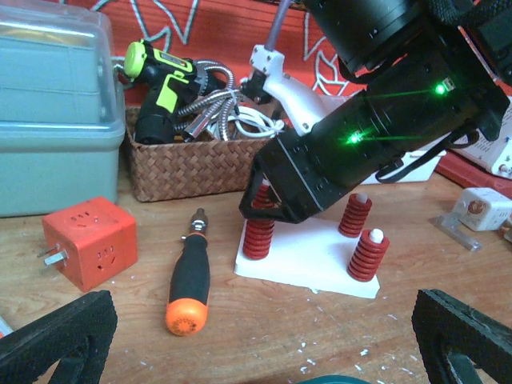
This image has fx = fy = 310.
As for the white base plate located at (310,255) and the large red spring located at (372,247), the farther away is the white base plate.
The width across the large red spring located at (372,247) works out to 28mm.
